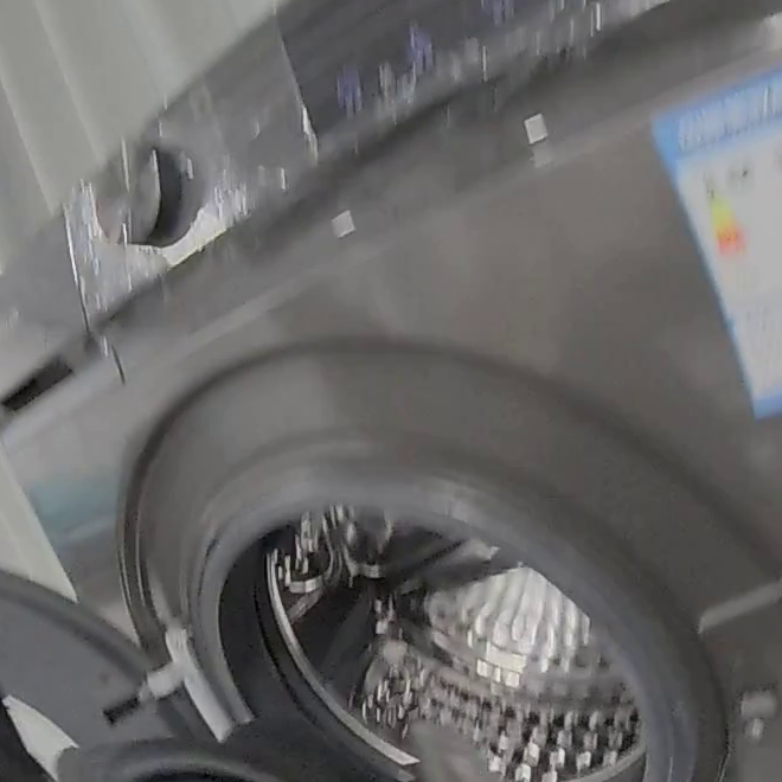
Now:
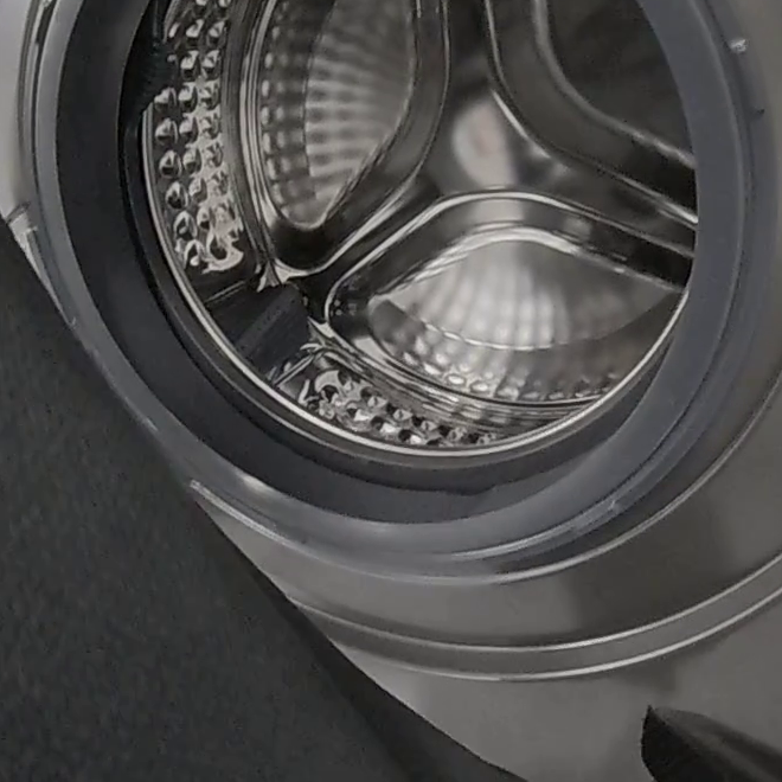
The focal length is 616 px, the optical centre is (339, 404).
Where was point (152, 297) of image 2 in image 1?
[274, 669]
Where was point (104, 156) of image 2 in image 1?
[244, 595]
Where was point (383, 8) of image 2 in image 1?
hidden
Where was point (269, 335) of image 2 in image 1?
[348, 644]
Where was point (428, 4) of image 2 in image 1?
hidden
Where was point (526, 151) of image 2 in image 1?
hidden
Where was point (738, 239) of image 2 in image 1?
out of view
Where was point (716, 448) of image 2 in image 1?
out of view
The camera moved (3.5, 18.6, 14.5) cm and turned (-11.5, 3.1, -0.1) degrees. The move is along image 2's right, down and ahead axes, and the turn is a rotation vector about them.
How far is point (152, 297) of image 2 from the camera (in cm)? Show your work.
In image 1: (274, 669)
Lens distortion: too large to triangulate
Estimated depth ≈ 35.6 cm
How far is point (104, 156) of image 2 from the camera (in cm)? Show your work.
In image 1: (244, 595)
Lens distortion: too large to triangulate
Estimated depth ≈ 30.8 cm
